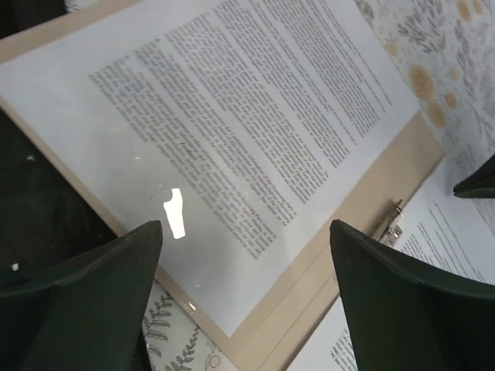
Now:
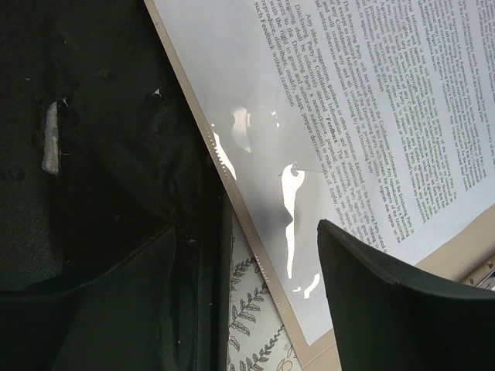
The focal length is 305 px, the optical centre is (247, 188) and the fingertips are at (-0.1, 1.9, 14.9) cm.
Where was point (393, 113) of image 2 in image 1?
[241, 124]
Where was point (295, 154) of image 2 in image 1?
[160, 177]
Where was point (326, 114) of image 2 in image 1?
[178, 140]
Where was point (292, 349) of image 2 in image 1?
[214, 344]
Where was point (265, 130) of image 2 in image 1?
[127, 166]
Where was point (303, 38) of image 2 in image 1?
[140, 90]
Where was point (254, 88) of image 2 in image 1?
[108, 137]
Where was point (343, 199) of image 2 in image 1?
[218, 203]
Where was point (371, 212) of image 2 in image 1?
[249, 206]
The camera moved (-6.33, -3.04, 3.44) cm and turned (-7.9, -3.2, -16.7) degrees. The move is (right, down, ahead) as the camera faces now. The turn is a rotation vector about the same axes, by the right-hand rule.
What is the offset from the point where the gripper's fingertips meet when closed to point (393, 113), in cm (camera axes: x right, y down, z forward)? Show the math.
In image 1: (241, 124)
Lens distortion: small
With the camera's turn undone = (241, 124) rotated by (7.9, 3.2, 16.7) degrees = (284, 82)
Parallax in x = 284 - 393 = -109 px
Pixels from centre = 284 - 247 = 37 px
Depth = (focal length * move right - pixels from centre * move ahead) / parallax = (305 * (-6.33) - 37 * 3.44) / (-109) = (-1930.65 - 127.28) / (-109) = -2057.93 / (-109) = 18.9 cm
Right of the camera = (x - centre x) * depth / focal length = (393 - 247) * 18.9 / 305 = 9.0 cm
Down from the camera = (y - centre y) * depth / focal length = (113 - 188) * 18.9 / 305 = -4.6 cm
From the fingertips = (right, down, depth) - fingertips = (9.0, -4.6, 18.9) - (-0.1, 1.9, 14.9) = (9.1, -6.5, 4.0) cm
Would closing now pinch that exact spot? no
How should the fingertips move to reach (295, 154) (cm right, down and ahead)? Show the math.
In image 1: (160, 177)
Lens distortion: small
With the camera's turn undone = (160, 177) rotated by (7.9, 3.2, 16.7) degrees = (189, 113)
Parallax in x = 189 - 295 = -106 px
Pixels from centre = 189 - 247 = -58 px
Depth = (focal length * move right - pixels from centre * move ahead) / parallax = (305 * (-6.33) - (-58) * 3.44) / (-106) = (-1930.65 - (-199.52)) / (-106) = -1731.13 / (-106) = 16.3 cm
Right of the camera = (x - centre x) * depth / focal length = (295 - 247) * 16.3 / 305 = 2.6 cm
Down from the camera = (y - centre y) * depth / focal length = (154 - 188) * 16.3 / 305 = -1.8 cm
From the fingertips = (right, down, depth) - fingertips = (2.6, -1.8, 16.3) - (-0.1, 1.9, 14.9) = (2.7, -3.7, 1.4) cm
Would closing now pinch that exact spot? no
